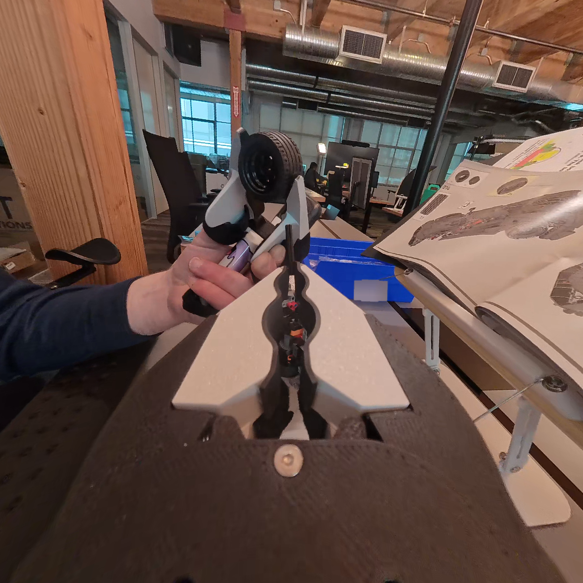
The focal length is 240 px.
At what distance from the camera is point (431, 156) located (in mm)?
942

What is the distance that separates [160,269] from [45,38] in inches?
83.55

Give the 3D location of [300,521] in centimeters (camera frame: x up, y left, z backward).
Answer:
(-3.9, -0.2, -4.2)

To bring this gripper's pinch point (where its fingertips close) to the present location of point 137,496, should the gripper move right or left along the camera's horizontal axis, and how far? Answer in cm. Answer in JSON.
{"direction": "left", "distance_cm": 2.9}

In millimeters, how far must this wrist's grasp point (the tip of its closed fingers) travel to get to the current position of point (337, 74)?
6532

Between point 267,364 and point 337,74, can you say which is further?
point 337,74

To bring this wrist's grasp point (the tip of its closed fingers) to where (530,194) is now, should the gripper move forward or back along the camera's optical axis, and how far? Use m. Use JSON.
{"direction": "forward", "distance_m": 0.134}

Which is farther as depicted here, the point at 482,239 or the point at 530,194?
the point at 530,194

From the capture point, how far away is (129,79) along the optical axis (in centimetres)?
328.0

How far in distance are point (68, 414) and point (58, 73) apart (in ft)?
2.061

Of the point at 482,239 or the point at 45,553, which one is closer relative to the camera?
the point at 45,553

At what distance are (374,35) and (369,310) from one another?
194.70 inches

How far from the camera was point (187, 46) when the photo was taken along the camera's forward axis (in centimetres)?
468.4

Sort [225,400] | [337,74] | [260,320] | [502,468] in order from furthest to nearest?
[337,74]
[502,468]
[260,320]
[225,400]

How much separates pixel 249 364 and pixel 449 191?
1.533ft

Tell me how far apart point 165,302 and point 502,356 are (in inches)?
12.95

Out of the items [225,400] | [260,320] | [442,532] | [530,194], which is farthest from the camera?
[530,194]

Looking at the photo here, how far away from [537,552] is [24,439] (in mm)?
378

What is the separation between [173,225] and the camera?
4.260 feet

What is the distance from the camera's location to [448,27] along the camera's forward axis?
13.747 ft

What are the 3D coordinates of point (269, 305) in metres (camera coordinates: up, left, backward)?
(-0.006, 0.009, -0.099)

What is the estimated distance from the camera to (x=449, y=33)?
4.227 m

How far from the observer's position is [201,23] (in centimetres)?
382.8

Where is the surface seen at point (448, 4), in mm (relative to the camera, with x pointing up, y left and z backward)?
(4239, -2313, -3608)

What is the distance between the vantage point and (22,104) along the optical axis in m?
0.488

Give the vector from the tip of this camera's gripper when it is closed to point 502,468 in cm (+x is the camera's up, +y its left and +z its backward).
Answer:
(-20.4, -22.5, -10.9)

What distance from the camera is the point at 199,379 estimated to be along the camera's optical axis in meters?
0.070
